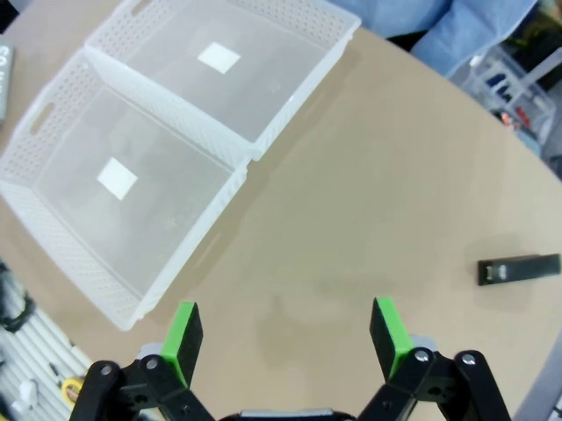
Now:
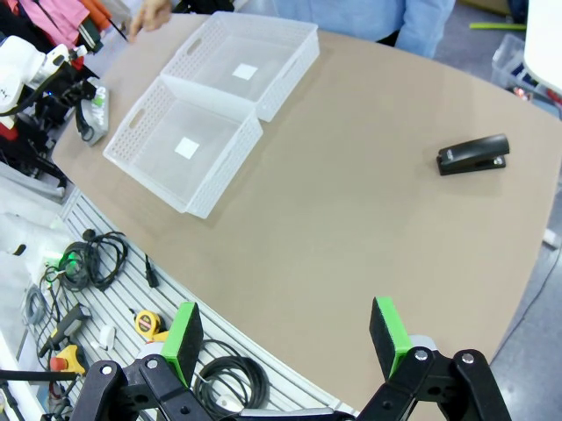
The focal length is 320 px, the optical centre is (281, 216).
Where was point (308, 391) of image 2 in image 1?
out of view
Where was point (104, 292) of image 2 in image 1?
[15, 334]
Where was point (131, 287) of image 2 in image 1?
[47, 336]
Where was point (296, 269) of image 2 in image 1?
[291, 396]
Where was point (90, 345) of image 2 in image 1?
[10, 393]
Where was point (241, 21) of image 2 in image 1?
out of view
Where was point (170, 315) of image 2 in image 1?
hidden
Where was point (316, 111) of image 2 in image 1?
[332, 158]
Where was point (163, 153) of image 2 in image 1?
[81, 178]
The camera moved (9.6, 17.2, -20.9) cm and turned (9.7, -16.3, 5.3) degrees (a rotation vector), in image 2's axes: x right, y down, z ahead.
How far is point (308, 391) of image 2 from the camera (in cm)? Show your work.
Match in image 1: out of view, so can't triangulate
Depth by eye ≈ 53.7 cm
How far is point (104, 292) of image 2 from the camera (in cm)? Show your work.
Match in image 1: (15, 334)
Lens distortion: too large to triangulate
Depth by eye ≈ 75.3 cm
